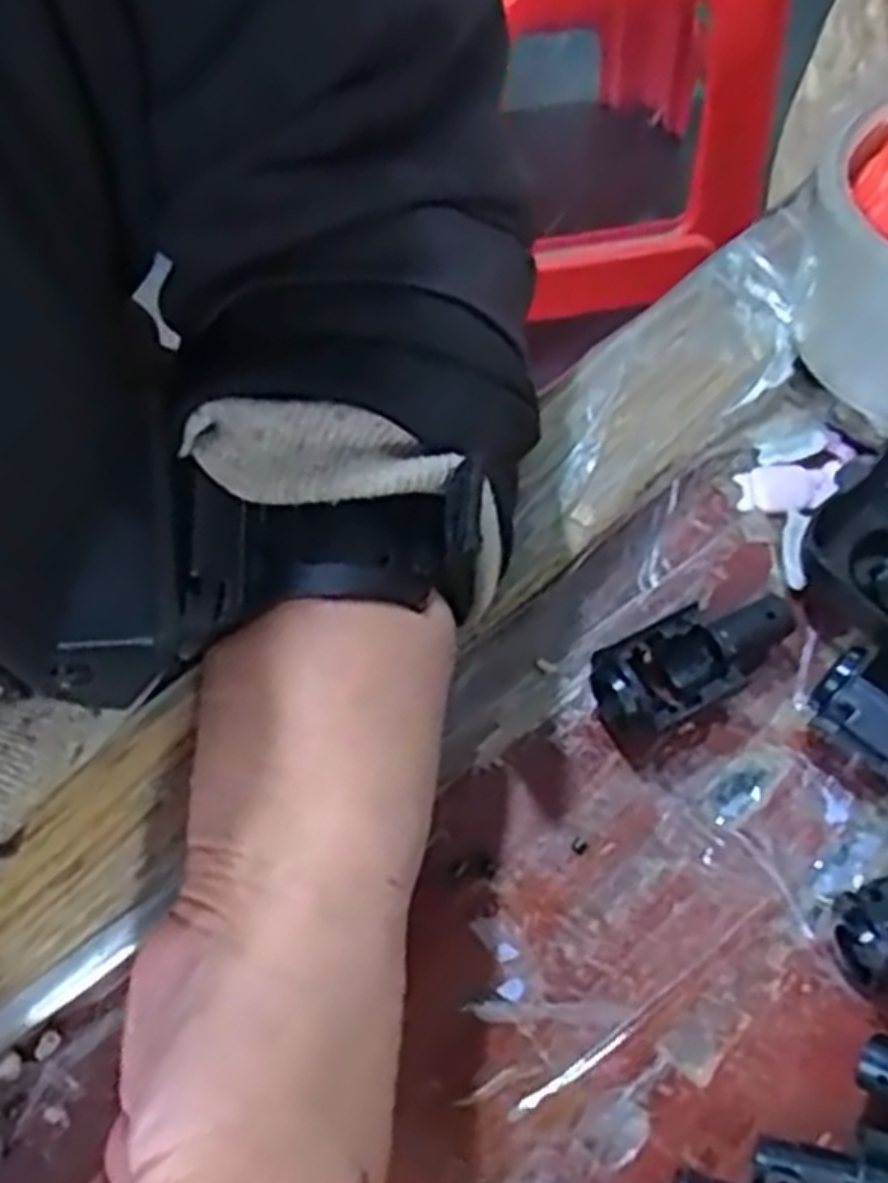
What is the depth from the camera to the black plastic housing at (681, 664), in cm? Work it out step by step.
Edges: (596, 710), (794, 611)
Real span parallel to the image plane ≈ 5.6 cm
Span in the image = √((794 − 596)² + (710 − 611)²) = 221 px
Focal length ≈ 1060 px
Depth = focal length × real span ÷ span in the image = 1060 × 5.6 ÷ 221 = 26.9 cm
